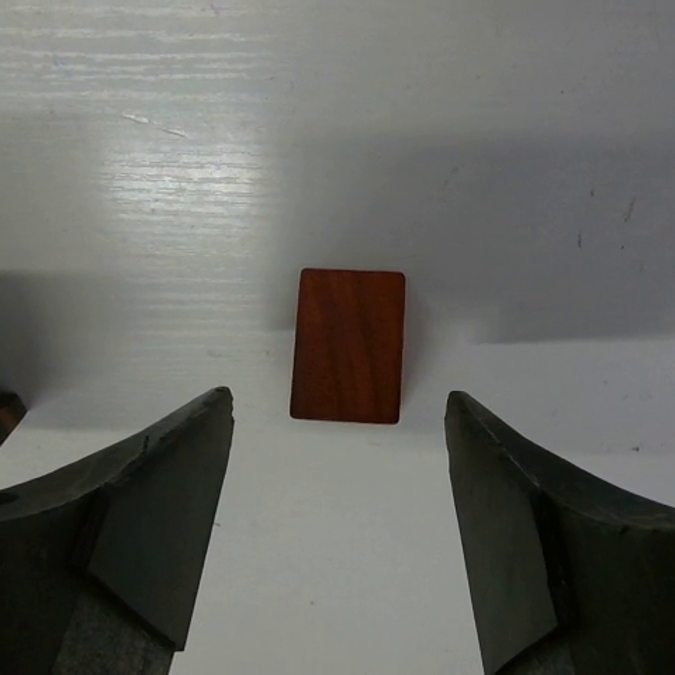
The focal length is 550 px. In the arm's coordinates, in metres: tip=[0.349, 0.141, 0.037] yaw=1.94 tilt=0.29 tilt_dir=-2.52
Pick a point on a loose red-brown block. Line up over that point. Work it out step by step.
Loose red-brown block: pixel (348, 345)
Going straight down, the gripper lands at: (337, 403)
Gap right in the image: about 0.002 m
Gap up in the image: about 0.016 m
Image right, in the arm's axes = (cos(yaw), sin(yaw)) = (cos(1.94), sin(1.94)) = (-0.361, 0.933)
Image up, in the arm's axes = (-sin(yaw), cos(yaw)) = (-0.933, -0.361)
Move = gap right * image right + gap up * image up = 0.002 * (-0.361, 0.933) + 0.016 * (-0.933, -0.361) = (-0.016, -0.004) m
Goal = tip + move = (0.349, 0.141) + (-0.016, -0.004) = (0.333, 0.137) m
Length of the move = sqrt((-0.016)^2 + (-0.004)^2) = 0.016 m
Lined up already (within 0.02 m)? 0.016 < 0.02, so yes
